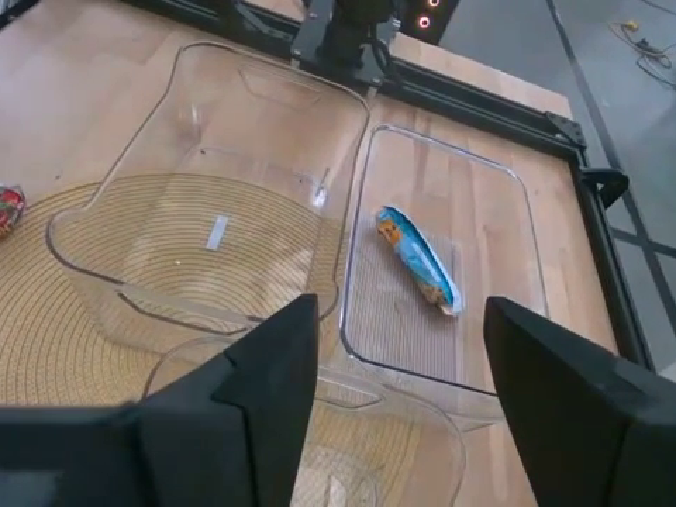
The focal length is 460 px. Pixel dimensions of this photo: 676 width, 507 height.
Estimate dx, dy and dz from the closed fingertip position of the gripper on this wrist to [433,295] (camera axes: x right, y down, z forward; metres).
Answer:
(0.073, 0.020, 0.305)

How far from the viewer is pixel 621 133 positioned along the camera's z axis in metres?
2.684

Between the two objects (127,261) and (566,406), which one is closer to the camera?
(566,406)

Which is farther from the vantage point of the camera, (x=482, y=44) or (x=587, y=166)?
(x=482, y=44)

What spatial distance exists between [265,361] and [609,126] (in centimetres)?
322.2

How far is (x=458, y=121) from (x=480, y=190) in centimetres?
13.4

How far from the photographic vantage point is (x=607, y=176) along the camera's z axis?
0.604 m

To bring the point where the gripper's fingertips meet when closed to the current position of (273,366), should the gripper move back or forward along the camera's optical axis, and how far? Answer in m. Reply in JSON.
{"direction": "back", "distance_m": 0.034}

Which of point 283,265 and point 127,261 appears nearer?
point 127,261

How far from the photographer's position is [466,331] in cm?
42.4

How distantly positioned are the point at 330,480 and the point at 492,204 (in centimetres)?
37.2

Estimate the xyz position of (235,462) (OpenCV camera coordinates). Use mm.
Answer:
(-14, 28, 61)

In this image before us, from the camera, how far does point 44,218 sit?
0.378 m

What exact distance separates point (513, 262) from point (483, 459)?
0.224 metres

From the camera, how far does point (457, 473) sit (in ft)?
1.129

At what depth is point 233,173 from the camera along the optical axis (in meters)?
0.461

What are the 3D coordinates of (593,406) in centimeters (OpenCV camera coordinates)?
(3.6, 2.2, 6.3)

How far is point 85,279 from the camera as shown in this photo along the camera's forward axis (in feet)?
0.839

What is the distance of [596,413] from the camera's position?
62 mm

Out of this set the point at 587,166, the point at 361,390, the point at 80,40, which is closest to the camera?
the point at 361,390

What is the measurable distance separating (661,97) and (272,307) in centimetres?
390.1

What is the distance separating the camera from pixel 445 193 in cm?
53.5

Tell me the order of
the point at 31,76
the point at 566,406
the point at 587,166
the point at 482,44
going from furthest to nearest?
the point at 482,44, the point at 587,166, the point at 31,76, the point at 566,406

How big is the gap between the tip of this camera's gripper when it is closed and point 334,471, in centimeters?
25.4

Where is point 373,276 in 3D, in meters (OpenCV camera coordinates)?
(0.035, 0.022, 0.432)

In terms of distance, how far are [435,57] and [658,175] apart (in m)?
2.469

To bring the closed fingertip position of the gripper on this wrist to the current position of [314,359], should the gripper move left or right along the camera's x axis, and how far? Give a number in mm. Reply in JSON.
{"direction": "left", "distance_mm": 21}
